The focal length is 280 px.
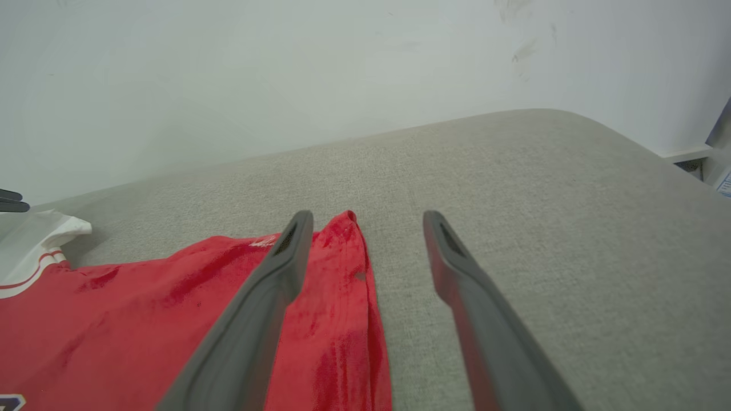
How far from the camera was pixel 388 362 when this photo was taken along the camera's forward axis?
147 millimetres

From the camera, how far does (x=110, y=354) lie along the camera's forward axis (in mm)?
169

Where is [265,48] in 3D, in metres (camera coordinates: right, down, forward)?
(-0.169, -0.266, 0.477)

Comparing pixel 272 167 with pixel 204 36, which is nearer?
pixel 272 167

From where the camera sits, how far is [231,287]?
7.41 inches

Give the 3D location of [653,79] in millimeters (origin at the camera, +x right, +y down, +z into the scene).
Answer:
(584, -250, 534)

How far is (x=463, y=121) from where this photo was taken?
378mm

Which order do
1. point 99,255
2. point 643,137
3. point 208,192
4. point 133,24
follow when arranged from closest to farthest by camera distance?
1. point 99,255
2. point 208,192
3. point 133,24
4. point 643,137

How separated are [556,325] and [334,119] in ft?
1.634

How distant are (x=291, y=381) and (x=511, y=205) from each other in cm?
19.6

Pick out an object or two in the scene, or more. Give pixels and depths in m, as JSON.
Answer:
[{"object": "pale wall", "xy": [285, 75], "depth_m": 0.505}]

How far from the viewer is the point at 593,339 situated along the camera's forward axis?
0.141 m

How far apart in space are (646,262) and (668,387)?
77 mm

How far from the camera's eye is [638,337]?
13.8 centimetres

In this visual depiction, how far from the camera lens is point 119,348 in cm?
17.1

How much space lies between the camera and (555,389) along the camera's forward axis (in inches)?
2.10

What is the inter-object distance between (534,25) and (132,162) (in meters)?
0.835

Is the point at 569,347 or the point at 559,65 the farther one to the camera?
the point at 559,65
